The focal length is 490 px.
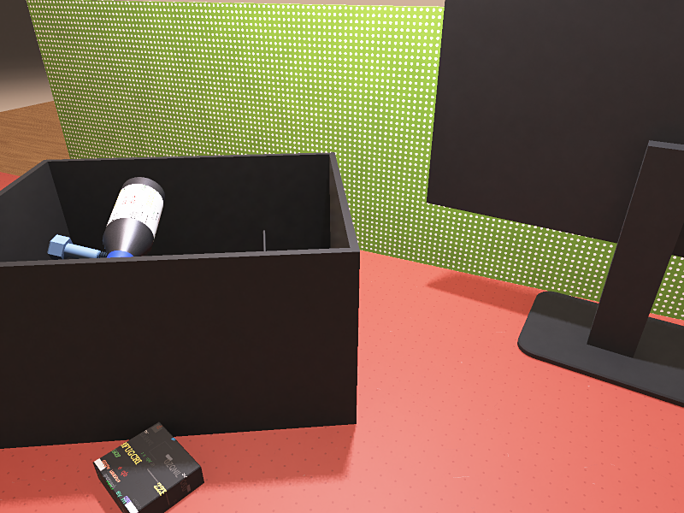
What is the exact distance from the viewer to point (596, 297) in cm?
103.8

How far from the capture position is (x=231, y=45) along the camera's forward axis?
44.83 inches

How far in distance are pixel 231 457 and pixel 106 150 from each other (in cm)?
124.9

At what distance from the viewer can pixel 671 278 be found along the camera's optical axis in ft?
3.14

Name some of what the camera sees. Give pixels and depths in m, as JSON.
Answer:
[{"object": "bottle", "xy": [134, 219], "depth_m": 0.545}, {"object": "box", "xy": [149, 472], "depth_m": 0.465}]

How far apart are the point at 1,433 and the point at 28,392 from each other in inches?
2.67

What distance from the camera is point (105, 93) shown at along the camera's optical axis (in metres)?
1.37

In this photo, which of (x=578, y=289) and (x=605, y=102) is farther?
(x=578, y=289)

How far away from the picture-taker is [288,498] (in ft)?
1.54

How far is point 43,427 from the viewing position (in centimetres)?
51.0

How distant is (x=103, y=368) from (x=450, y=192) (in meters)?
0.48

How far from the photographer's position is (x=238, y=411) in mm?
523

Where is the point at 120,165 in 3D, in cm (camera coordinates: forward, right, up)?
(67.6, -30.7, 12.6)

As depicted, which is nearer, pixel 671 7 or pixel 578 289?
pixel 671 7

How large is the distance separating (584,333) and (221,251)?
53.9 centimetres

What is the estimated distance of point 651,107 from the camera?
530 mm

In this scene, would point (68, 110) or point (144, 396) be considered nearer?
point (144, 396)

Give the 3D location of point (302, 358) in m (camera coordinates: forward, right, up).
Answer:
(0.496, -0.040, -0.104)
